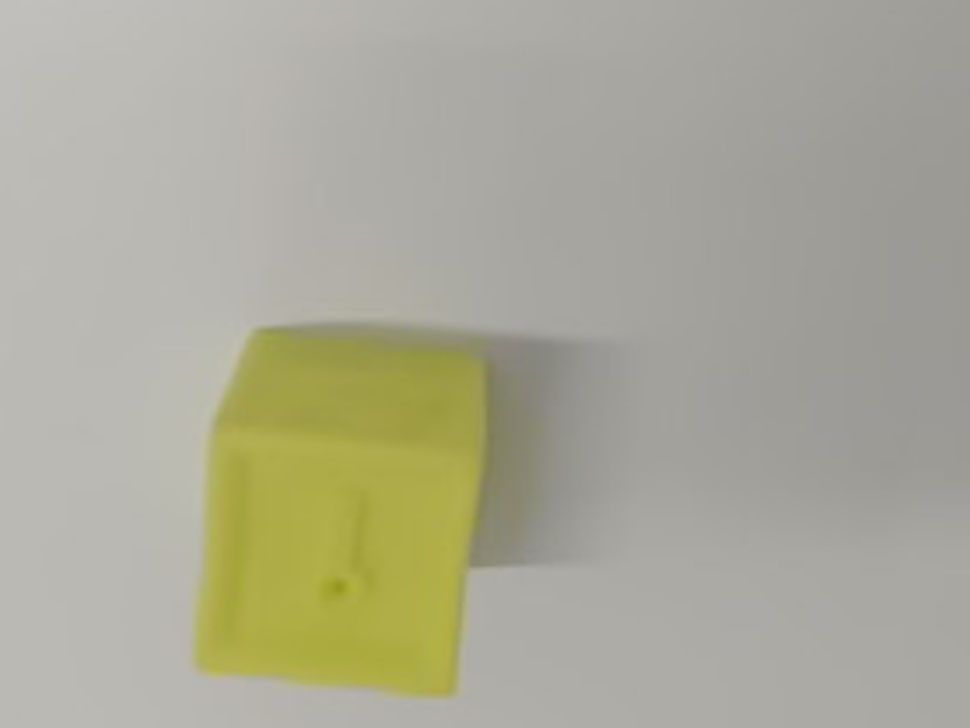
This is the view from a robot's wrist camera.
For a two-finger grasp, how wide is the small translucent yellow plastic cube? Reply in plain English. Roughly 5.2 centimetres.
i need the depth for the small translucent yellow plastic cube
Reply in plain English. About 35.0 centimetres from the camera.
